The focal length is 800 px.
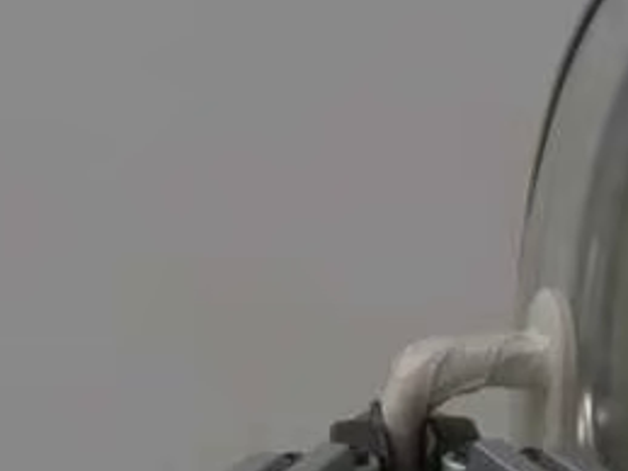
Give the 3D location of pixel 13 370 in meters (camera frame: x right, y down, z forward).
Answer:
(-0.182, 0.082, 0.493)

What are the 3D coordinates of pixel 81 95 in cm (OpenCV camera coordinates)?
(-14.5, -8.7, 50.5)

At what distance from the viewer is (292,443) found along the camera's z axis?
1.623ft

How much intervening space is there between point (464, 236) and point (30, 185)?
0.889 feet

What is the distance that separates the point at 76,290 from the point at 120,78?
0.439ft

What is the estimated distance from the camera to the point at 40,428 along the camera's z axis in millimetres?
492

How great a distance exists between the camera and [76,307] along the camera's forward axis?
49.6 centimetres

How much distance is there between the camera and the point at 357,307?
49.7cm

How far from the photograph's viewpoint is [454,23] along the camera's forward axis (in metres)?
0.510

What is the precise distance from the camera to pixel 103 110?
19.88 inches

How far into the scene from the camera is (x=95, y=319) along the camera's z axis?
1.626 feet

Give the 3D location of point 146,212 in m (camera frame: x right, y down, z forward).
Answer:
(-0.103, -0.014, 0.500)

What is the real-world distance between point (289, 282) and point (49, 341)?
0.150 m

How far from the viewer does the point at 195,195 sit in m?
0.501

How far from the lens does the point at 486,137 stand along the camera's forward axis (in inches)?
19.81

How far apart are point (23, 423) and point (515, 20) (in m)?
0.398

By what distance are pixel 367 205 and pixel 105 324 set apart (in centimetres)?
17.7

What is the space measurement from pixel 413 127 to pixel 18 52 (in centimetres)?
25.2
